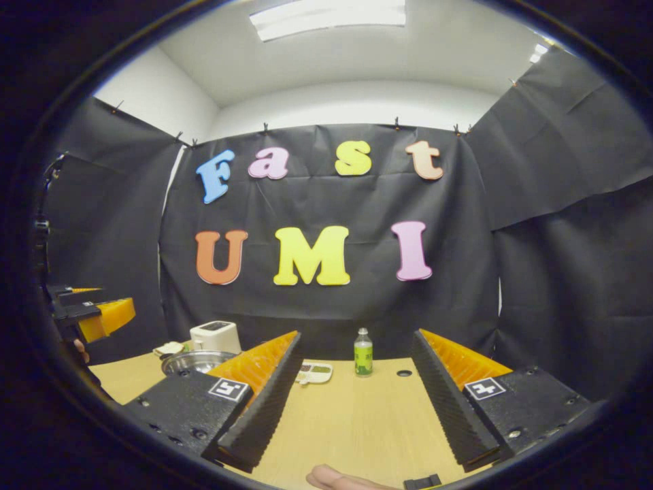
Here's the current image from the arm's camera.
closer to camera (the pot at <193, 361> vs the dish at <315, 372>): The pot.
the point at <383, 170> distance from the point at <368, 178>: 101 mm.
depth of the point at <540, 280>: 528 mm.
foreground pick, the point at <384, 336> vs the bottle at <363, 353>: The bottle at <363, 353>.
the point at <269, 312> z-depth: 978 mm.
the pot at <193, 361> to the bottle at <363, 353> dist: 529 mm.
